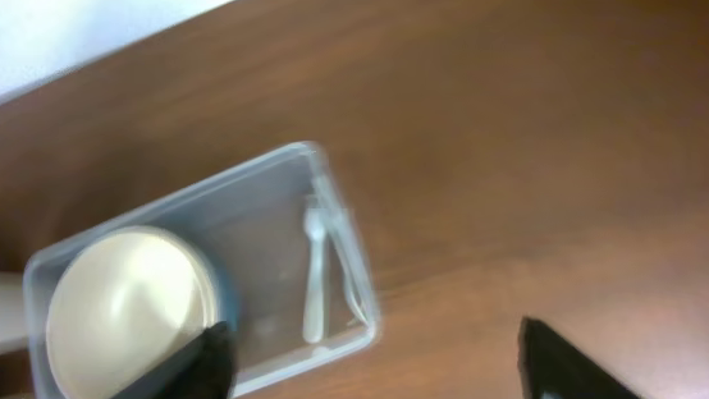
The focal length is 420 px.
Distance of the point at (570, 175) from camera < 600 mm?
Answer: Yes.
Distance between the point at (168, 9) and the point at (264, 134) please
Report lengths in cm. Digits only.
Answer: 21.7
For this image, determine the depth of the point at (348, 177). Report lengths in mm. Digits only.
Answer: 459
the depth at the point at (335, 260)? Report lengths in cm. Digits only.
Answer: 44.2
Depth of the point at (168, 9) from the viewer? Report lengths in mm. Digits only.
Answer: 533
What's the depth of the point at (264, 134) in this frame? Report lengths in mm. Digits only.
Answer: 494
